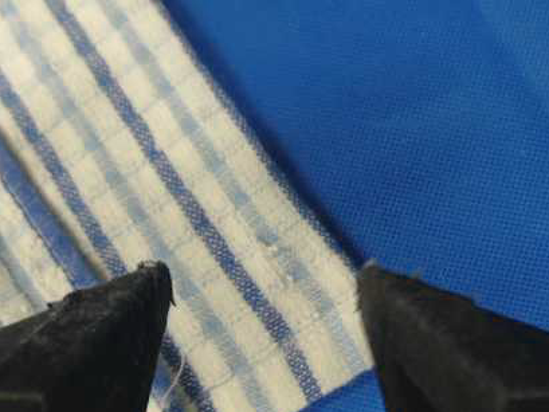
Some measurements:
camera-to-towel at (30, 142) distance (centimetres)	26.1
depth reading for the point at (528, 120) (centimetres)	25.1
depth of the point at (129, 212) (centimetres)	25.3
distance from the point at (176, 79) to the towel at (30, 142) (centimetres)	4.8
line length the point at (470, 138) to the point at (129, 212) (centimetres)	10.0
